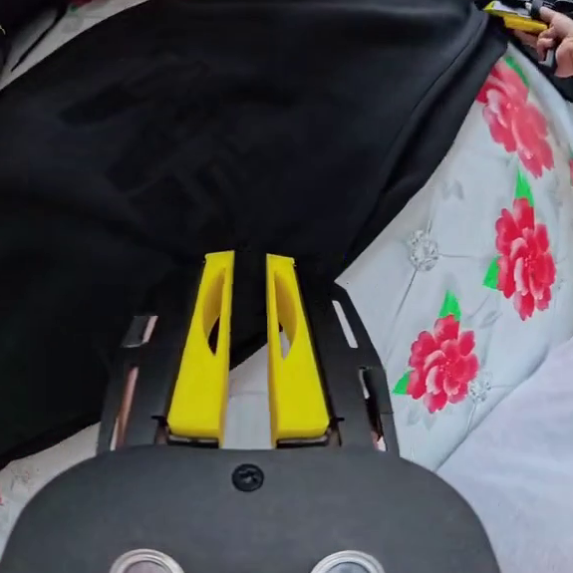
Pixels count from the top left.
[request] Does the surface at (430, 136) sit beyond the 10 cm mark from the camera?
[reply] Yes
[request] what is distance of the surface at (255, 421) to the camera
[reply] 20.2 cm
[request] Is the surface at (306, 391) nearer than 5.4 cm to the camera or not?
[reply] No
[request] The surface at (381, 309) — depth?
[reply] 22.7 cm
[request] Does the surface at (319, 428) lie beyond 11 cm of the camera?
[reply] No
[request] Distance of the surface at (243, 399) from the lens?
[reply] 20.1 cm
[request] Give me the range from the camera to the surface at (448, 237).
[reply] 24.6 cm
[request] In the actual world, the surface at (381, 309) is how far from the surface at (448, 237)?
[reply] 10.3 cm
